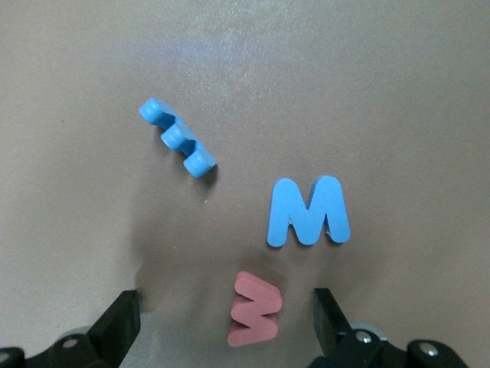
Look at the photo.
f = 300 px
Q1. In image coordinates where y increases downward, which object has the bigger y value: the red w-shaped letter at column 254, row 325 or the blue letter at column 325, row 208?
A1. The red w-shaped letter

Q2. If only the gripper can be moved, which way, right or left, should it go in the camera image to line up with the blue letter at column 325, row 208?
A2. Right

